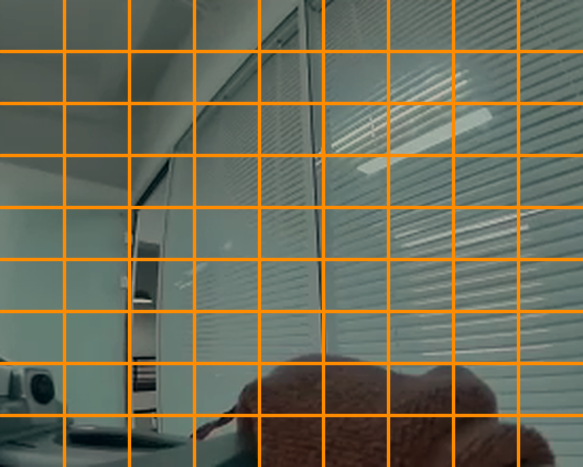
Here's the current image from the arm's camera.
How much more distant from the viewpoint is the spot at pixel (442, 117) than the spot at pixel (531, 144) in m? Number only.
0.133
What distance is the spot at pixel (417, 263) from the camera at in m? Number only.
0.514
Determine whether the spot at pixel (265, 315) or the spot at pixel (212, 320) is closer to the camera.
spot at pixel (265, 315)
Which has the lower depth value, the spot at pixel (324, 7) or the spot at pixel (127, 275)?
spot at pixel (324, 7)
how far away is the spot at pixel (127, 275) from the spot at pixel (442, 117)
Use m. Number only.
2.253
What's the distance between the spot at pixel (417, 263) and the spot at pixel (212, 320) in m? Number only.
0.736
